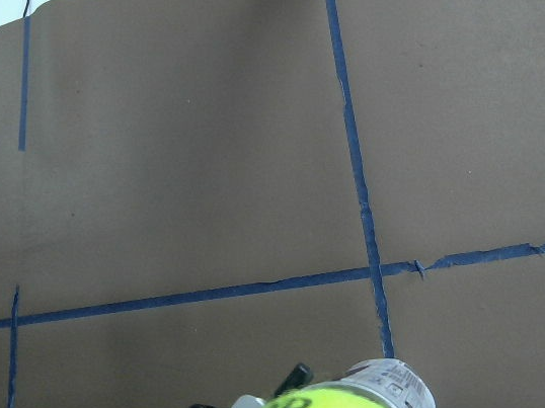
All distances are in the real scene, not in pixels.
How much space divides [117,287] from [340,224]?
244mm

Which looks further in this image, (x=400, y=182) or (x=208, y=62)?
(x=208, y=62)

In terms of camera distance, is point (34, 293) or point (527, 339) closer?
point (527, 339)

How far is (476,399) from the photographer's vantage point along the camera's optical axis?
363mm

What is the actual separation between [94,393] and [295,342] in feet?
0.711

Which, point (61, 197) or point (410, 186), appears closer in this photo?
point (410, 186)

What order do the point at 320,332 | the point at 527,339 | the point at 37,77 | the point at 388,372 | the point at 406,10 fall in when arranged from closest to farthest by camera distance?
1. the point at 388,372
2. the point at 527,339
3. the point at 320,332
4. the point at 406,10
5. the point at 37,77

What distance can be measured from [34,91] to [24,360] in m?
0.328

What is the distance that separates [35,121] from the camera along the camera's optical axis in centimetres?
58.6

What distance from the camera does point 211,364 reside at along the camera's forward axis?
43.8 centimetres

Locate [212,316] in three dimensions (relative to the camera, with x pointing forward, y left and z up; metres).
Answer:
(0.450, 0.058, -0.109)

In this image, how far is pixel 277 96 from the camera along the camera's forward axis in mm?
488

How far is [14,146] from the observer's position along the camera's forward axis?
1.931 feet

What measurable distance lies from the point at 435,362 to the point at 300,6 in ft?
1.241

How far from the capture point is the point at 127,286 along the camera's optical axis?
0.488 metres

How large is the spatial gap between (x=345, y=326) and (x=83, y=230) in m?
0.308

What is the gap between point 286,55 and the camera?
1.628 ft

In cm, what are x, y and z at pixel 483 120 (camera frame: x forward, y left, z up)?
(41.5, -18.7, 7.4)

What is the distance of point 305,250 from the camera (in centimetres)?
43.7

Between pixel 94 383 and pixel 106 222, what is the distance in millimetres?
168

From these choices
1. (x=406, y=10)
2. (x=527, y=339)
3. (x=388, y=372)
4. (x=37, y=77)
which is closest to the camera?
(x=388, y=372)

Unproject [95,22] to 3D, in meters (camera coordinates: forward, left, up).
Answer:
(0.596, 0.221, 0.227)

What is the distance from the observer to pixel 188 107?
0.520 meters
